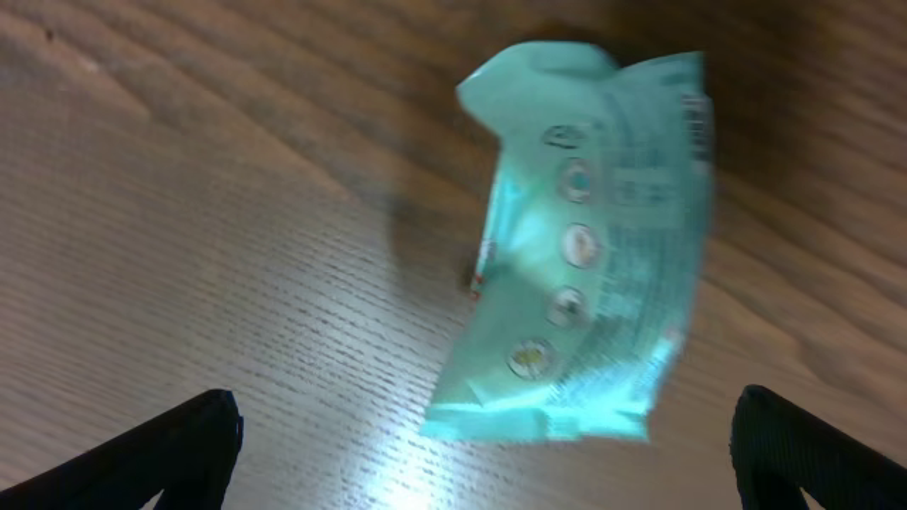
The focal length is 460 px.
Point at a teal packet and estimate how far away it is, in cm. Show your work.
Position in the image: (569, 346)
Opposite edges: (553, 439), (595, 48)
Apparent size = √((595 - 553)² + (439 - 48)²) = 393 px
Physical size ≈ 11.5 cm
Depth = focal length · physical size / apparent size = 460 · 11.5 / 393 = 13.5 cm
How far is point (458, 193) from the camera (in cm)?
15.7
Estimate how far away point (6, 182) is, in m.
0.16
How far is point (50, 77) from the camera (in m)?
0.16
